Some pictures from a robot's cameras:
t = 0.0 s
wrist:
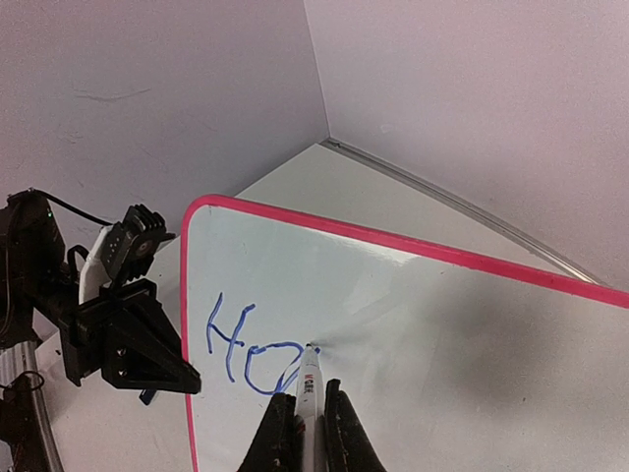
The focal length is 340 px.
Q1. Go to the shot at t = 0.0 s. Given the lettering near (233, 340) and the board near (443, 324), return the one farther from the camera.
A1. the lettering

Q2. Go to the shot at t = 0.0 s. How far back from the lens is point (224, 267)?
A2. 18.8 centimeters

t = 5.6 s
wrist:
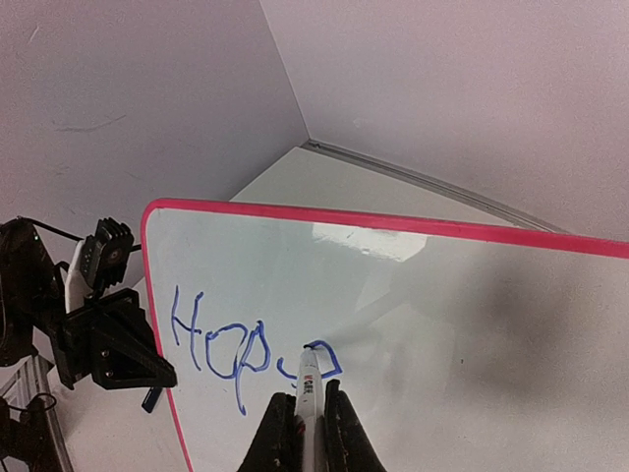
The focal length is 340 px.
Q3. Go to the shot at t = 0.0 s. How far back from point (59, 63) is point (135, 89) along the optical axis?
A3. 9.3 centimeters

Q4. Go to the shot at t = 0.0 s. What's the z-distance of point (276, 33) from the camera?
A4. 52.2 centimeters

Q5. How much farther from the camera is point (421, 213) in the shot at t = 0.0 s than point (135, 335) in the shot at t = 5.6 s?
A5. 27.1 centimeters

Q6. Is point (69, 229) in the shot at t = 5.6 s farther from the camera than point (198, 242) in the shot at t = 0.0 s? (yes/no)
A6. yes

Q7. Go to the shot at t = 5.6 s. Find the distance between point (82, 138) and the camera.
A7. 43.5 centimeters

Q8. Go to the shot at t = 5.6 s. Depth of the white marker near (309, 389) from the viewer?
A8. 8.8 centimeters

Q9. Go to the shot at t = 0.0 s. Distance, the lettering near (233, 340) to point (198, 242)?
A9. 6.3 centimeters

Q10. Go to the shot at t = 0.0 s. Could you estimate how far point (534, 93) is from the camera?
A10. 32.6 centimeters

